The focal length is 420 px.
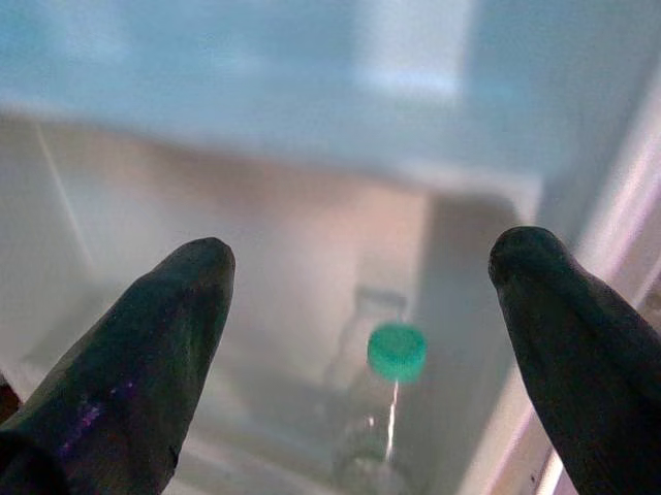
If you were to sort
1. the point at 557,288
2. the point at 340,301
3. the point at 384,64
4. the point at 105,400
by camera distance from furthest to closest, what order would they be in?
the point at 340,301, the point at 384,64, the point at 557,288, the point at 105,400

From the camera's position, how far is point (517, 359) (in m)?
0.089

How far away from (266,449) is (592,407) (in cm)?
27.1

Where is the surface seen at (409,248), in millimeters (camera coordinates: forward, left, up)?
(204, -38, -4)

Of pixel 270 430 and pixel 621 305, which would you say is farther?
pixel 270 430

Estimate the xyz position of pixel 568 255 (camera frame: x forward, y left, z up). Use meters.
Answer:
(0.087, -0.049, -0.003)

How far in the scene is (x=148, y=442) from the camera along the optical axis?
0.062 metres

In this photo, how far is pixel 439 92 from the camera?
0.522 ft

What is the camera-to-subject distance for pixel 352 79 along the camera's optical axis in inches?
6.60

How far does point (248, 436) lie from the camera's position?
11.86 inches

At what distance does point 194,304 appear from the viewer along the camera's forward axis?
7.6 cm

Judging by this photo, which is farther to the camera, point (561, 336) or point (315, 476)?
point (315, 476)

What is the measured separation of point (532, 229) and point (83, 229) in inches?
12.23

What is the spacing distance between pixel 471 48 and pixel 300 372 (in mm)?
219

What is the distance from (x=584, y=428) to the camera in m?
0.068

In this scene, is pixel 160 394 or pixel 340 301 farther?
pixel 340 301

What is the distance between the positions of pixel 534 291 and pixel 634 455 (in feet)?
0.100

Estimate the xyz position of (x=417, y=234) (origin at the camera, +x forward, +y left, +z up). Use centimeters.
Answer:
(19.4, -4.0, 0.3)

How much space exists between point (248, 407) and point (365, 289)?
151mm

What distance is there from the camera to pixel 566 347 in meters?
0.072

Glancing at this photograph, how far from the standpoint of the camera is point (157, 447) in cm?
6.5

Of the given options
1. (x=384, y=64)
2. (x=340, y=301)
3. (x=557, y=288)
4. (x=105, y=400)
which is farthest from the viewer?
(x=340, y=301)

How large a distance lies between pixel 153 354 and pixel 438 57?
143 mm
